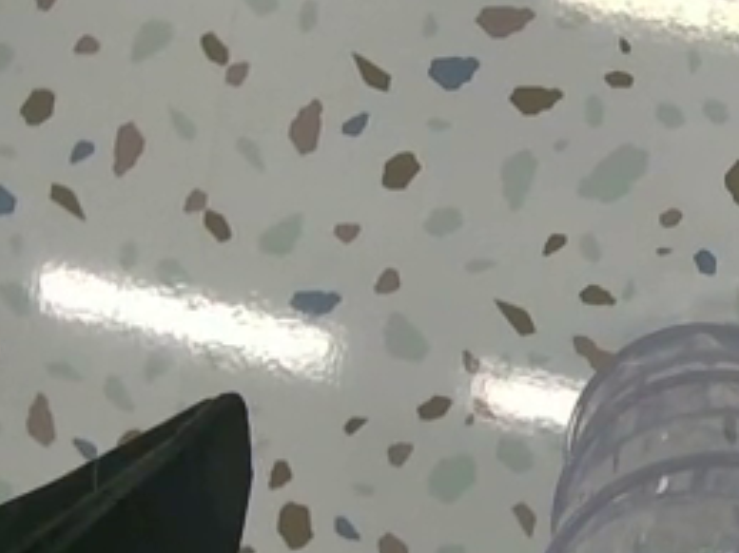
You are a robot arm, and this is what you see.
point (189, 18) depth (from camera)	0.443 metres
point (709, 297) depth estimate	0.400 metres
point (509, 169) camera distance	0.415 metres
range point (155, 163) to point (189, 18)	0.057 metres
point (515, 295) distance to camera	0.419 metres
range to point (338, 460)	0.445 metres
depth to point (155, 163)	0.452 metres
